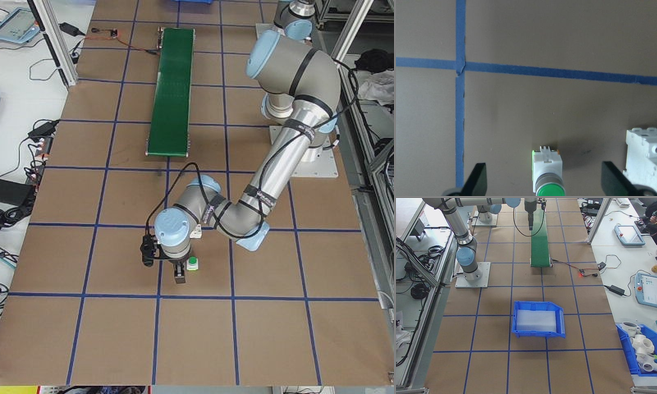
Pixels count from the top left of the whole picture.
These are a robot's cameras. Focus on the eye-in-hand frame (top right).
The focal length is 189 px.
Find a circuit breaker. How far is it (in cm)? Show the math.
Pixel: (643, 159)
Endpoints: (639, 127), (639, 184)
Size in the image = 184 - 127 = 57 px
True size ~ 6.1 cm
Distance = focal length * true size / size in the image = 189 * 6.1 / 57 = 20.2 cm
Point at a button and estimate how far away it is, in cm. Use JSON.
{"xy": [547, 176], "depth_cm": 17.6}
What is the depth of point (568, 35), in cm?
20.0
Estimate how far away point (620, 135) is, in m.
0.222
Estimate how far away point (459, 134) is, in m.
0.219
